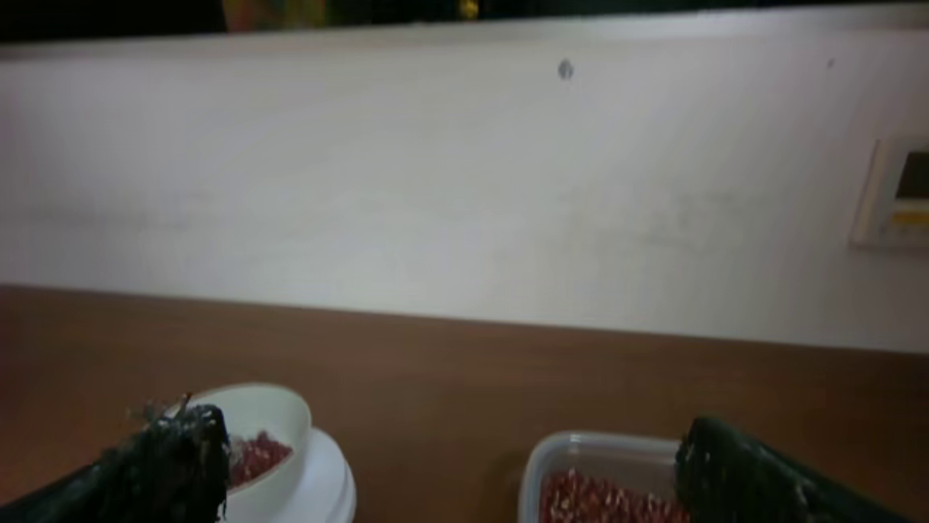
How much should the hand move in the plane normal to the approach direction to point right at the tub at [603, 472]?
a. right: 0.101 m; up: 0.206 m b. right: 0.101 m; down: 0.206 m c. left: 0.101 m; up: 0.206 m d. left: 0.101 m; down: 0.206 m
b
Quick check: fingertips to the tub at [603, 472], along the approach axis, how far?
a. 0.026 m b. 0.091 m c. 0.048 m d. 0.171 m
d
